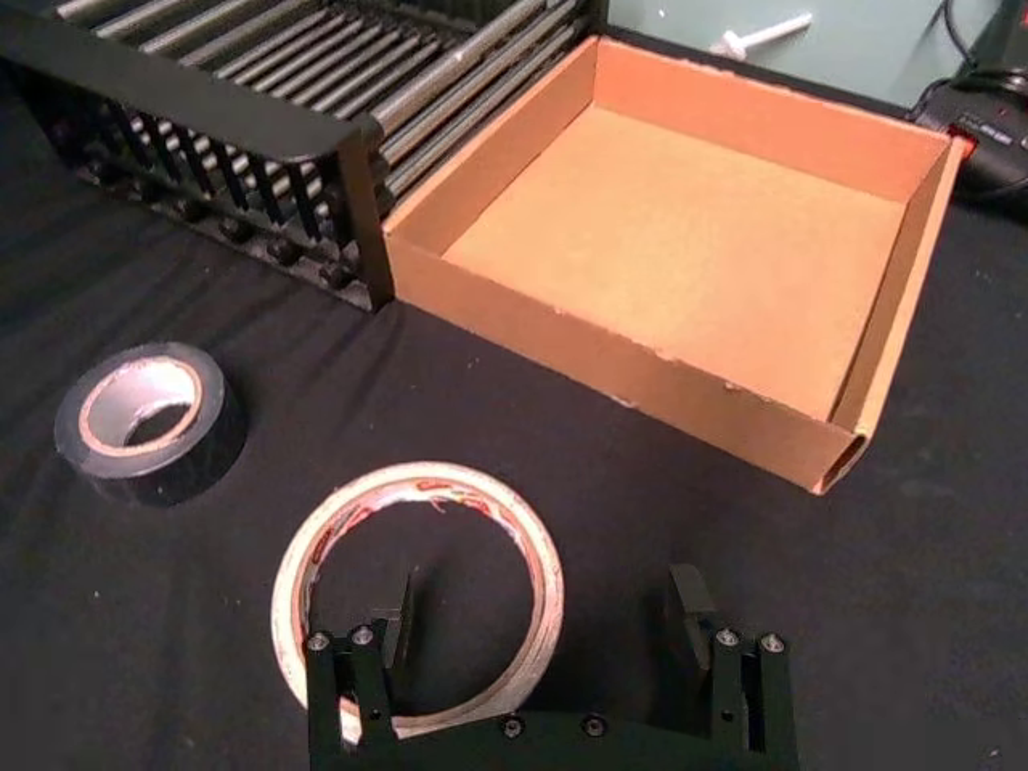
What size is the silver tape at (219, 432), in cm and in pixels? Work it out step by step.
True size ≈ 6.1 cm
Edge pixels: (106, 360), (196, 495)
Size in pixels = √((196 - 106)² + (495 - 360)²) = 162 px
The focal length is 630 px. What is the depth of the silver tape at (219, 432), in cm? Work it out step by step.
Depth = focal length · true size / size in pixels = 630 · 6.1 / 162 = 23.7 cm
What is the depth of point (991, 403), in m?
0.255
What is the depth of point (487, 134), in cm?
30.1
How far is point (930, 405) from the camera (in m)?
0.255
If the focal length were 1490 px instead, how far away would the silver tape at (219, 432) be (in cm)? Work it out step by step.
Depth = focal length · true size / size in pixels = 1490 · 6.1 / 162 = 56.1 cm
